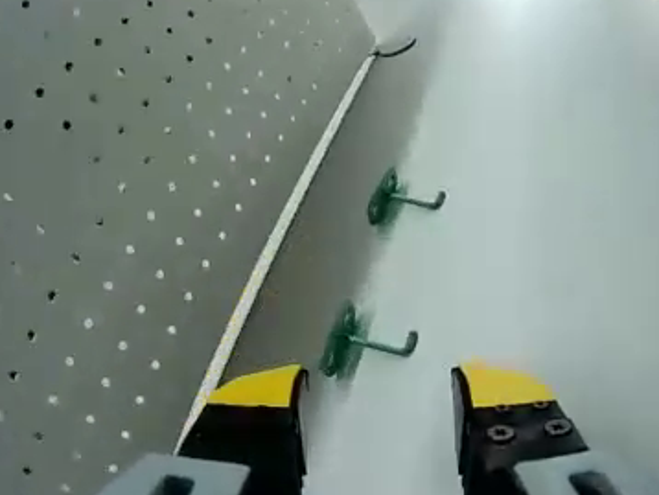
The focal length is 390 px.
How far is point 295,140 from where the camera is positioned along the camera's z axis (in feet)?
1.094

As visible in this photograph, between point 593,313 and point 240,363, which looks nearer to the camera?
point 593,313

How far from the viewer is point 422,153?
287 mm

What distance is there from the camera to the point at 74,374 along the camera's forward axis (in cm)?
17.7

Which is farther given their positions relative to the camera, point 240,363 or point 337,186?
point 337,186

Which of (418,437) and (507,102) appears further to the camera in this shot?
(507,102)

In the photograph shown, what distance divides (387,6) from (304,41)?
0.338 metres

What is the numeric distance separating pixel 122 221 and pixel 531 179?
248 mm

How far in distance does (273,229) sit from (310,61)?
6.76 inches

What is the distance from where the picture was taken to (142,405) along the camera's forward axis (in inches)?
8.25

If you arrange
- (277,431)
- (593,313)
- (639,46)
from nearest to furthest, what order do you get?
1. (277,431)
2. (593,313)
3. (639,46)

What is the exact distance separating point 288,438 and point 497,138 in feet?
0.805

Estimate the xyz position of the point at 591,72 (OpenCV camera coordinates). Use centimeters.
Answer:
(20.5, -13.2, 23.2)

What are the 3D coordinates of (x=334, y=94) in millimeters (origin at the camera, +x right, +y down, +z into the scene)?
(3, -156, 381)

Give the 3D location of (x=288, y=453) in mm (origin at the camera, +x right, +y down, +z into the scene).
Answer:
(-10, 45, 77)

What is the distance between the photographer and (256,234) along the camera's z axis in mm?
297

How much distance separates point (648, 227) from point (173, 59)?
30.8 cm

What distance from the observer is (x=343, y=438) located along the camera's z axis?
0.611 ft

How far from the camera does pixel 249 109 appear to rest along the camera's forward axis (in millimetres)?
289

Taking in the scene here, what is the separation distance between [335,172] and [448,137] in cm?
10.2

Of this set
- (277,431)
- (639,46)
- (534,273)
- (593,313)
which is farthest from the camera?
(639,46)

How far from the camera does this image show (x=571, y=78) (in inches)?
9.57

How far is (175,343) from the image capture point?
23.5 cm
